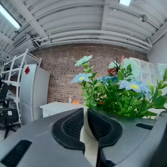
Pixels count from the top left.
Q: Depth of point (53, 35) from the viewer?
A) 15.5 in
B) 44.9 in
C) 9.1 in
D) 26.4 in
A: B
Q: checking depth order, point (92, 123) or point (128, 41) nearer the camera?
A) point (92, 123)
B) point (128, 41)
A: A
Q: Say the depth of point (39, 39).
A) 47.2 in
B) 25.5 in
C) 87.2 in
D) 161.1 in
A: A
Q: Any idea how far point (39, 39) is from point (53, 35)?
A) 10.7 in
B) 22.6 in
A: B
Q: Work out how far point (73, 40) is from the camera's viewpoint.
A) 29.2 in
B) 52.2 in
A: B
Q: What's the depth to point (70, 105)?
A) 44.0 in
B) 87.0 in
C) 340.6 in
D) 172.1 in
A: A
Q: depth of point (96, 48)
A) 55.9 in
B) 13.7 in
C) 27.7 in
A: A
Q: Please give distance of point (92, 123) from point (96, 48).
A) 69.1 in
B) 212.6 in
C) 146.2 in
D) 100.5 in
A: A
